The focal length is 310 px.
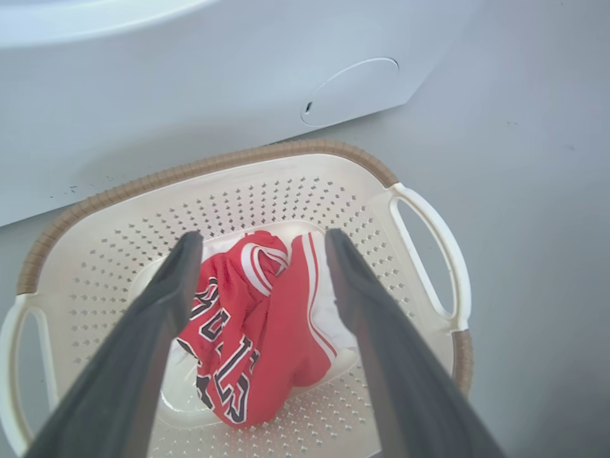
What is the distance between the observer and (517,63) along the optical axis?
0.54 metres

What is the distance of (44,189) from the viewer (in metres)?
0.29

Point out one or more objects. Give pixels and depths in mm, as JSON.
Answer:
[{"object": "crumpled red jersey", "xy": [243, 355], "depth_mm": 284}]

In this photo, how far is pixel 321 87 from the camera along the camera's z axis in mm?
316

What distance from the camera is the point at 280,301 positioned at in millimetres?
317

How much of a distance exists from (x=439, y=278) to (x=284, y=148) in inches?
10.68

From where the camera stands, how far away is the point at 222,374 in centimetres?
28.2

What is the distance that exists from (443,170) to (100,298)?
1.484ft

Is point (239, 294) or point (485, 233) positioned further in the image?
point (485, 233)

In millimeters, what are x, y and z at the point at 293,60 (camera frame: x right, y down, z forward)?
(-10, -143, 263)

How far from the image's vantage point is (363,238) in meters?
0.32

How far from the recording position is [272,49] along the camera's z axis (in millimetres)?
241

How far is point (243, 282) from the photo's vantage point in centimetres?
32.0

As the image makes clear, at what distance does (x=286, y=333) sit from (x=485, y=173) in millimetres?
363

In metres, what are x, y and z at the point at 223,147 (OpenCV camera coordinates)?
(-0.094, -0.094, 0.352)

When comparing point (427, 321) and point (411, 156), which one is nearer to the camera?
point (427, 321)

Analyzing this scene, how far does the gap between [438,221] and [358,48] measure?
17.0 centimetres

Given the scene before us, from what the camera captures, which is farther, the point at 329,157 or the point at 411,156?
the point at 411,156
